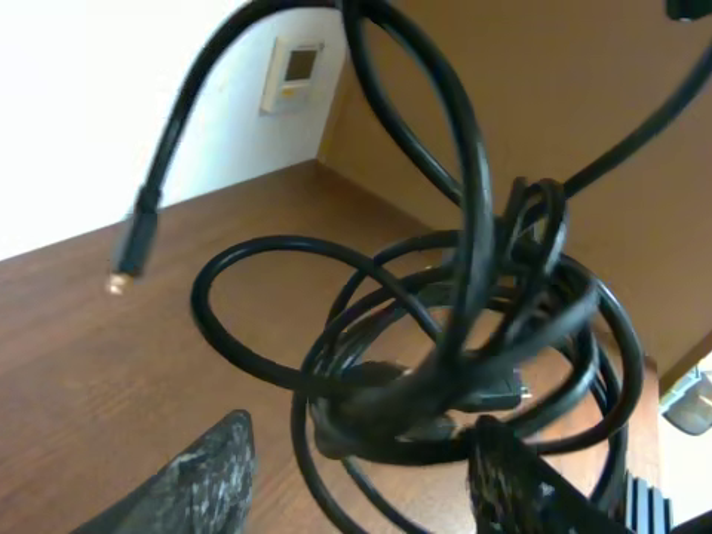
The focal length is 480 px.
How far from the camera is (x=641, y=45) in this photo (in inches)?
28.19

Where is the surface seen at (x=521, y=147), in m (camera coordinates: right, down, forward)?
(0.301, -0.217, 0.864)

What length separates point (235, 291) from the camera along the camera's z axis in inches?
25.83

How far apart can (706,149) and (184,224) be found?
812 mm

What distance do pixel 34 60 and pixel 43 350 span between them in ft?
0.947

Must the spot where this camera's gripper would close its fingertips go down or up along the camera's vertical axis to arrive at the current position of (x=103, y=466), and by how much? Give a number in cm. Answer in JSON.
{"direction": "down", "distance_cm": 14.0}

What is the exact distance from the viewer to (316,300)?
69.7 centimetres

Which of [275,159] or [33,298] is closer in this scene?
[33,298]

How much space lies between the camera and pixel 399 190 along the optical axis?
102.7 cm

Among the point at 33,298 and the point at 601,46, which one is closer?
the point at 33,298

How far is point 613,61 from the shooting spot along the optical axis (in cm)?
74.3

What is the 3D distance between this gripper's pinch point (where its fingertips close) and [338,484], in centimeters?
42.5

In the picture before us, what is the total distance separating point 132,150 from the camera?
64.3 centimetres

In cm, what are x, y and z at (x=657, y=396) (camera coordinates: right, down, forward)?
(50.7, 21.8, 78.5)

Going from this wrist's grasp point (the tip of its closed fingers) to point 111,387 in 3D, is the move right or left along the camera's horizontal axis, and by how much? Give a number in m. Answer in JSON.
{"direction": "left", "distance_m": 0.245}

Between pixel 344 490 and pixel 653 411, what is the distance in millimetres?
557

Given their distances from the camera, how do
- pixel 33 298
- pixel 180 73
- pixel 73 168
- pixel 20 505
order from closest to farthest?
pixel 20 505 → pixel 33 298 → pixel 73 168 → pixel 180 73

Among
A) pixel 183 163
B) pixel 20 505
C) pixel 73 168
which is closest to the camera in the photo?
pixel 20 505

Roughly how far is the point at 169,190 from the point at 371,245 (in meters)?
0.344

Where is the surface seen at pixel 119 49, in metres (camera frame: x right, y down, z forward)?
(-0.266, -0.245, 0.547)

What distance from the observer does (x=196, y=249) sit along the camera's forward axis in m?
0.698

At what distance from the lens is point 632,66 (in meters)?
0.731

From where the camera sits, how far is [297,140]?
0.980 m

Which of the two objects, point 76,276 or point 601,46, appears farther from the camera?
point 601,46

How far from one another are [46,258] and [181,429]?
0.292m

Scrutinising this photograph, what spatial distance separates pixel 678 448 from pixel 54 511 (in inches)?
98.39

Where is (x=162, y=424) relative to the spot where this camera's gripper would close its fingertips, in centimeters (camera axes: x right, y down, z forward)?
(-19.0, 11.9, 37.6)
